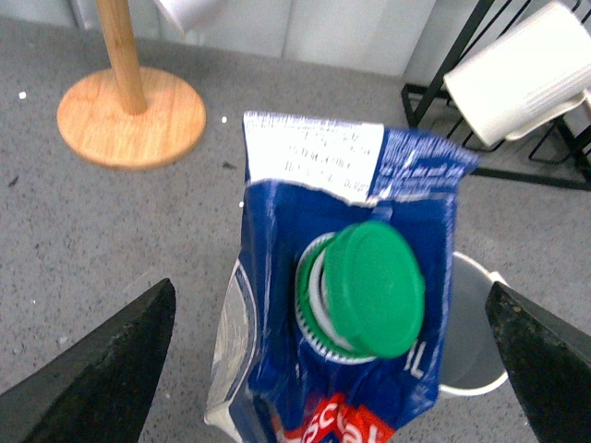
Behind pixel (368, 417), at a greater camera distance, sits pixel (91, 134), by 9.0 inches.
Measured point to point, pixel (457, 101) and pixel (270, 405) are 13.2 inches apart.
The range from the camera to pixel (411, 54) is 18.8 inches.
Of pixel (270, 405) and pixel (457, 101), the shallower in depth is pixel (270, 405).
